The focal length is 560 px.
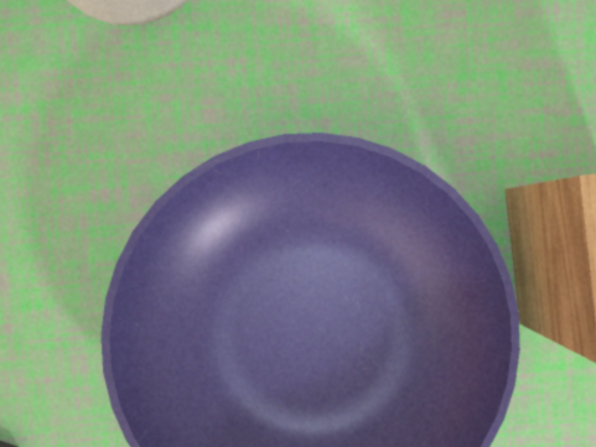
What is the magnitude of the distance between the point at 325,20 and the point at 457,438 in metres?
0.168

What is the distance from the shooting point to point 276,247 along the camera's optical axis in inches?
8.67

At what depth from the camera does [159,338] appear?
21.2 cm

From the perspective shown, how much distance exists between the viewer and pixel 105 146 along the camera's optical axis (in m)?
0.227

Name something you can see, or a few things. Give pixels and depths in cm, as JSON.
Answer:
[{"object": "bowl", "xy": [310, 338], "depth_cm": 22.0}]

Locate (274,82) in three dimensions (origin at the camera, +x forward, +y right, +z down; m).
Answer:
(0.224, -0.009, -0.056)

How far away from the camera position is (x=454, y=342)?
0.689ft

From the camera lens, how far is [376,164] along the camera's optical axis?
0.650ft

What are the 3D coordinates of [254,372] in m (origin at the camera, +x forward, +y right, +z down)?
(0.221, -0.017, 0.059)

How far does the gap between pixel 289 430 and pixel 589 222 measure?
0.446 ft

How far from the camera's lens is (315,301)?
0.220 metres

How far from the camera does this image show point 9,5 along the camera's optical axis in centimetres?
22.8

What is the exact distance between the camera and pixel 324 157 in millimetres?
201
